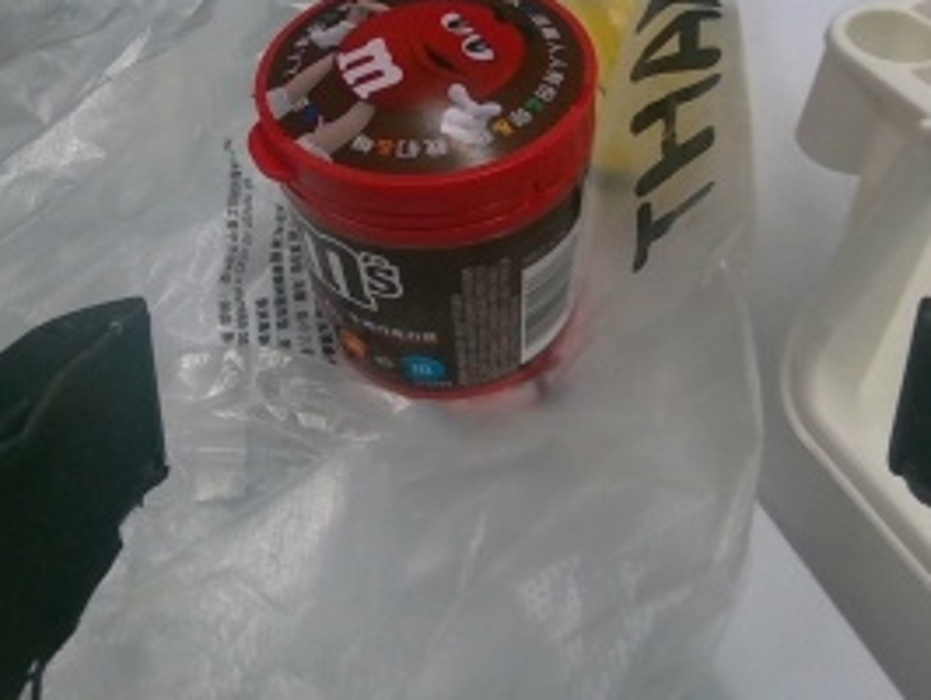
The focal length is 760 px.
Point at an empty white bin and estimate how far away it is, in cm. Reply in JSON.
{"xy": [887, 106], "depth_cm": 12.3}
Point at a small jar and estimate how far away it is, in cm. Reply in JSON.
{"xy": [428, 183], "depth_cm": 12.3}
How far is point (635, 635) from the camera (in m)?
0.106
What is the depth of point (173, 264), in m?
0.204
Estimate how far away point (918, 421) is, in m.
0.084
